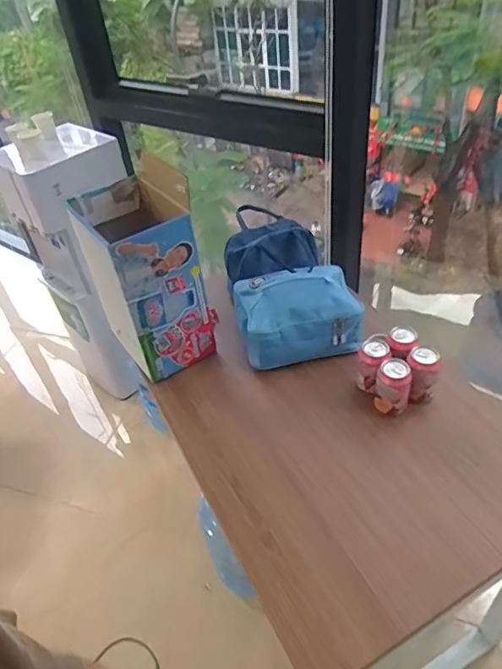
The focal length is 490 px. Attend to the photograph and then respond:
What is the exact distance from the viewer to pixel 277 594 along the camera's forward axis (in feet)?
2.518

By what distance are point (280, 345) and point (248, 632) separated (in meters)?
0.928

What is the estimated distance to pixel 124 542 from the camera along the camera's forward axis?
1.696 metres

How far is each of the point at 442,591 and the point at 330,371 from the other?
0.475m

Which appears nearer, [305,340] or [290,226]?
[305,340]

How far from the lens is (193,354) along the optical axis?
1123 mm

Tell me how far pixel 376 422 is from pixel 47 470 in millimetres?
1443

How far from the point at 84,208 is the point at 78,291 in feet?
2.573

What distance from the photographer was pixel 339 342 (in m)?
1.099

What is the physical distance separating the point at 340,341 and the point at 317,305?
101 millimetres

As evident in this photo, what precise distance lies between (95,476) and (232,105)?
4.653 ft

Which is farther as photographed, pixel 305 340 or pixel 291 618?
pixel 305 340

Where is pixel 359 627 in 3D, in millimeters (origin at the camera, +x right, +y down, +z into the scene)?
(162, 438, 729)

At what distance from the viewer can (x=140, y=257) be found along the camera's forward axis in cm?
92.7

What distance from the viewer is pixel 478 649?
1271 mm

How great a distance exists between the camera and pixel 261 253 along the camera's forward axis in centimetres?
119.1

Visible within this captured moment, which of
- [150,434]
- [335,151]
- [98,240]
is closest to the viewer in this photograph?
[98,240]

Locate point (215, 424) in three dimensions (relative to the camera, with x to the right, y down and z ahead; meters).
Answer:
(-0.075, 0.188, 1.015)

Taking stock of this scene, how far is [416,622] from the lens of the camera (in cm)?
72.7

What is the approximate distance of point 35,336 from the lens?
98.95 inches

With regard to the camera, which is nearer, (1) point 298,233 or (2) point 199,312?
(2) point 199,312

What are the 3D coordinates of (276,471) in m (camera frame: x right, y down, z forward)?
(0.049, 0.261, 0.924)

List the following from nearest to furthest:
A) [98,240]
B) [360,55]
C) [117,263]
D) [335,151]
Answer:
[117,263] → [98,240] → [360,55] → [335,151]
